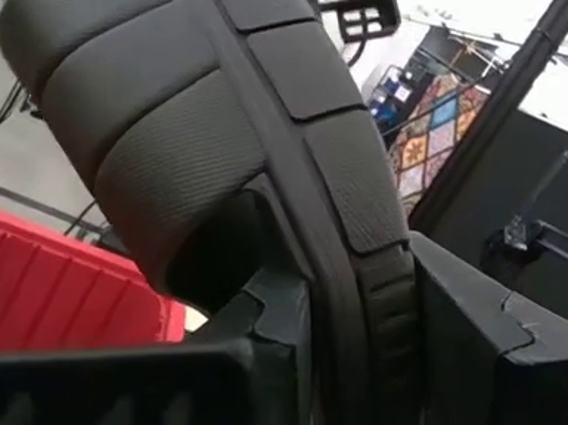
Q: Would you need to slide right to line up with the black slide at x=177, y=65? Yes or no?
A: No.
